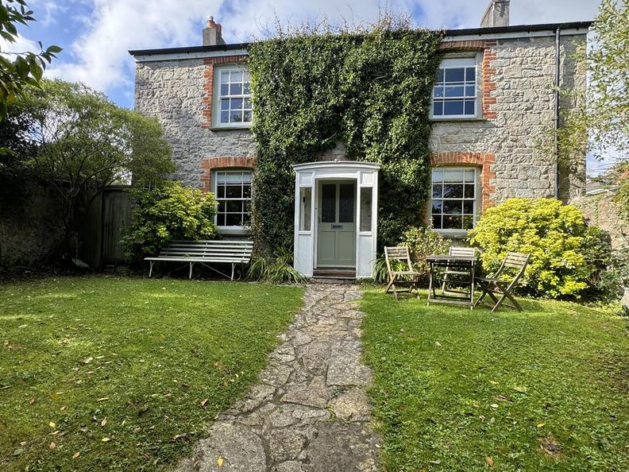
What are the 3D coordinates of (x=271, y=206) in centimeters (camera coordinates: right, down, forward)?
(-124, -82, 1006)

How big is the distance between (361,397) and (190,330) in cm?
245

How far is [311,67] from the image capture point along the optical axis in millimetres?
9941

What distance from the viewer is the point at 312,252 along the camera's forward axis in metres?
9.28

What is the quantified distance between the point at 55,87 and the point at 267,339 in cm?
779

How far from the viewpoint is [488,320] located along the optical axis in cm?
533

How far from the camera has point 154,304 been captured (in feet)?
19.2

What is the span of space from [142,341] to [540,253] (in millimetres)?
7546

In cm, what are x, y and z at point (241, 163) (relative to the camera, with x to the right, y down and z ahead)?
(-216, -215, 1053)

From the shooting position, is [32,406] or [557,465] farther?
[32,406]

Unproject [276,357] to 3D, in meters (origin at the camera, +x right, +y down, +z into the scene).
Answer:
(-0.43, 1.38, 3.94)

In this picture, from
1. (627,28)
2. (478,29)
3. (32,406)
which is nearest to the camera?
(32,406)

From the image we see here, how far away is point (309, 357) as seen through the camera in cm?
402

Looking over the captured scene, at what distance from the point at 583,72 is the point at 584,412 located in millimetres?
9524

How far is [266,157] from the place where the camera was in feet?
33.2

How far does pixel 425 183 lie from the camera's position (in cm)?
950

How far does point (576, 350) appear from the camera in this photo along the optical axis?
4120 mm

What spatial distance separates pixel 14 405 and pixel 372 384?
2.91 meters

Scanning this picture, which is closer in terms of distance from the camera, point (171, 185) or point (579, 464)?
point (579, 464)

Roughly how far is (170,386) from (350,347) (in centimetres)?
212

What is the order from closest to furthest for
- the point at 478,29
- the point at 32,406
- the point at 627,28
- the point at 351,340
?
1. the point at 32,406
2. the point at 351,340
3. the point at 627,28
4. the point at 478,29

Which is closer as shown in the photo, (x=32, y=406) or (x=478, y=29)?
(x=32, y=406)

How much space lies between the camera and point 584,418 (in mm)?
2657
